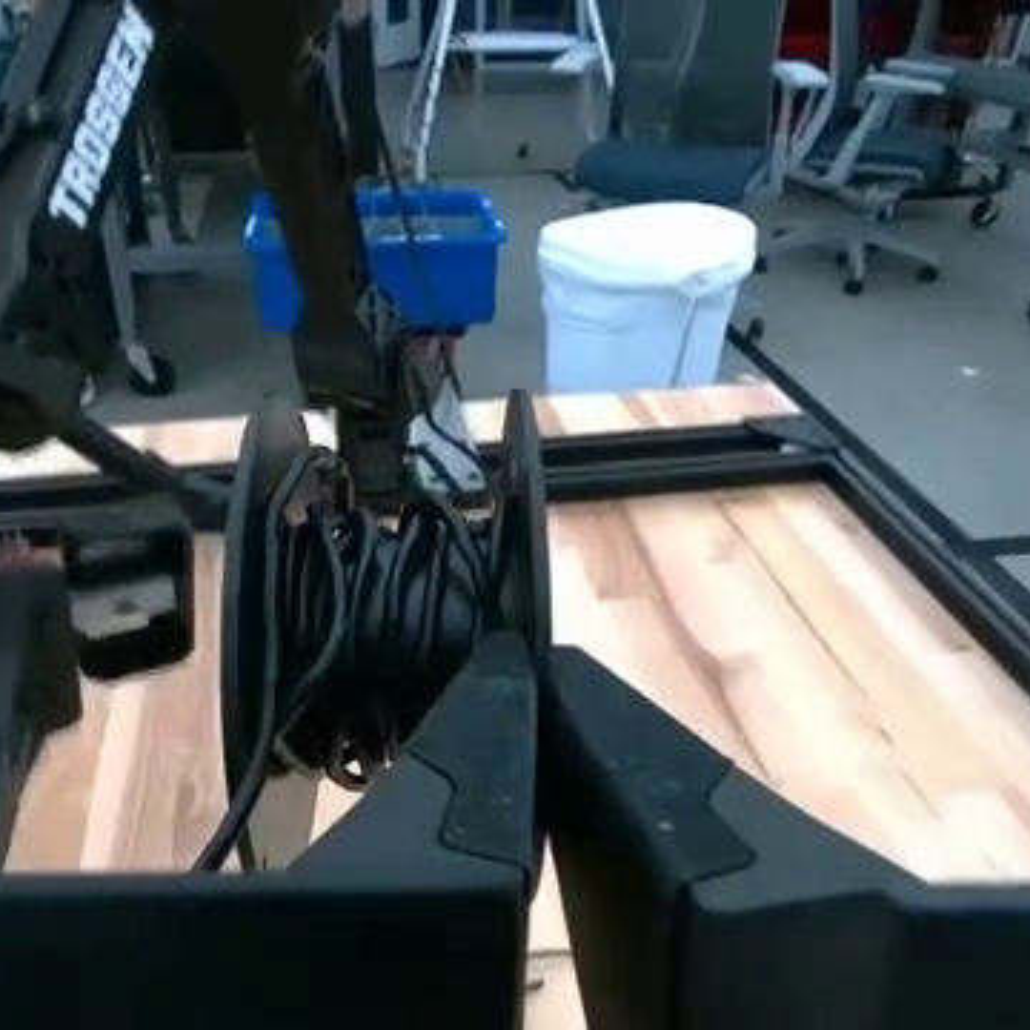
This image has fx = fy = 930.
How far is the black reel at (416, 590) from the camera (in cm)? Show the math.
True size ≈ 4.1 cm
Opposite edges: (223, 598), (546, 586)
Size in pixels = √((546 − 223)² + (598 − 586)²) = 323 px
Depth = focal length × true size ÷ size in pixels = 930 × 4.1 ÷ 323 = 11.8 cm
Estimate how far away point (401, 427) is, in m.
0.679
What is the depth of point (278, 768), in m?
0.126
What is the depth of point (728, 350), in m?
2.835
